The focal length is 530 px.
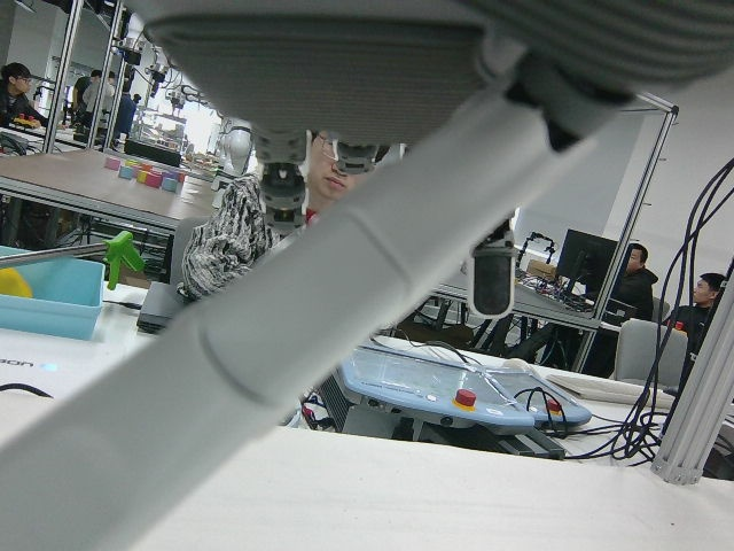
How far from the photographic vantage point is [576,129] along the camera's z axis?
0.235 ft

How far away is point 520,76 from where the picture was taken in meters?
0.071

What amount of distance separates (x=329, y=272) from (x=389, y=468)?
513 mm

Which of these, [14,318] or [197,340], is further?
[14,318]

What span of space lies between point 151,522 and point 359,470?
0.483m

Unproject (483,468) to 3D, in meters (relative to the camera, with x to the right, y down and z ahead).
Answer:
(0.130, 0.222, 0.601)

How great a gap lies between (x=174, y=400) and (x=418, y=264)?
33 millimetres

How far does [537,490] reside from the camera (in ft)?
1.941

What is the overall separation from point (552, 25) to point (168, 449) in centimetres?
6.7

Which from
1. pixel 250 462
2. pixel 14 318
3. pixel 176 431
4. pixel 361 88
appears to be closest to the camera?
pixel 176 431

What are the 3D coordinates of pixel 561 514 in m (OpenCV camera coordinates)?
(0.202, 0.253, 0.555)

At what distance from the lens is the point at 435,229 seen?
6.7 centimetres

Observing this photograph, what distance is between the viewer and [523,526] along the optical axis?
51.1 centimetres

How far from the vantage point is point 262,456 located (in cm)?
49.3

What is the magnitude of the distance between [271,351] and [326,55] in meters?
0.045

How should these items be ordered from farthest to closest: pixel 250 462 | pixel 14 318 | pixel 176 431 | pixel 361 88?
1. pixel 14 318
2. pixel 250 462
3. pixel 361 88
4. pixel 176 431

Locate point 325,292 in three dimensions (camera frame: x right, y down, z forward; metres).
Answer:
(-0.005, 0.002, 0.064)

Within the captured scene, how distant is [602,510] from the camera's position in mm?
594

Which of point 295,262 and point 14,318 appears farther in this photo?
point 14,318

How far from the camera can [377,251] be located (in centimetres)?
6.5

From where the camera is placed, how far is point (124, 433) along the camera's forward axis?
0.200ft

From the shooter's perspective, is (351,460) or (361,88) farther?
(351,460)
